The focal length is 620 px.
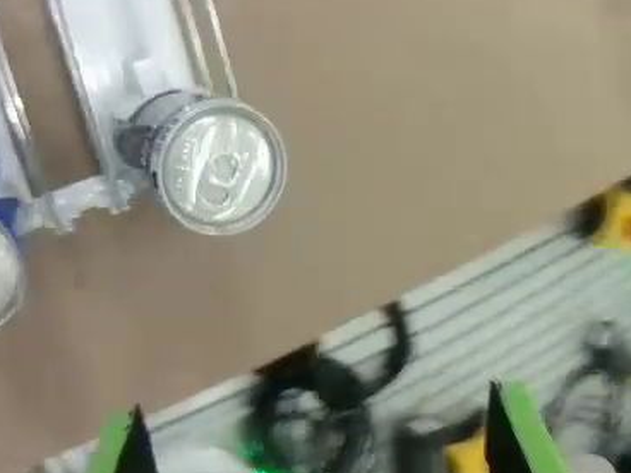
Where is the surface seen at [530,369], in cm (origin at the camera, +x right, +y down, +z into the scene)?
(28.8, 17.7, 78.3)

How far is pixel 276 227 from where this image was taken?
1.394 ft

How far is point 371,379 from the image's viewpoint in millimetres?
666

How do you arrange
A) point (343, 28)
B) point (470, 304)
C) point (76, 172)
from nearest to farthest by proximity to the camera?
1. point (76, 172)
2. point (343, 28)
3. point (470, 304)

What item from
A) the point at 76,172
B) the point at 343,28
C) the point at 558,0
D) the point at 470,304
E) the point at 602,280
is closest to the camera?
the point at 76,172

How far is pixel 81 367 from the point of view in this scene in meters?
0.387

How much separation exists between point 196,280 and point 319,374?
24.8 centimetres

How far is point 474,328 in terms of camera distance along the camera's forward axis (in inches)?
28.30

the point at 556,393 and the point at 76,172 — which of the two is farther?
the point at 556,393

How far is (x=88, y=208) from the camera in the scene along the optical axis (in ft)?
1.184

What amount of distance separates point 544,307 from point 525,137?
33.7 cm

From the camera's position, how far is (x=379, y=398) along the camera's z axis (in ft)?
2.237

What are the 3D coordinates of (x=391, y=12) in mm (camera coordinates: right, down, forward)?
(55, -161, 425)

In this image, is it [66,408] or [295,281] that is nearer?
[66,408]

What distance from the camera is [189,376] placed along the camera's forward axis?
0.423 m

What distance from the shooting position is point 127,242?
0.382 metres

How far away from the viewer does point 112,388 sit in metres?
0.400

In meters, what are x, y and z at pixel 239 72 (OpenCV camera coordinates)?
(-0.049, -0.105, 0.386)

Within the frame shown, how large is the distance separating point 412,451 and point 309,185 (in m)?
0.397

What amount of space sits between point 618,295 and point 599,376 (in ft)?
0.419

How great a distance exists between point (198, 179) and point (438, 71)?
27.4cm

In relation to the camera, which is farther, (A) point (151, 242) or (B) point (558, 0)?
(B) point (558, 0)

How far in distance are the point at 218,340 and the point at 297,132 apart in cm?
15.4
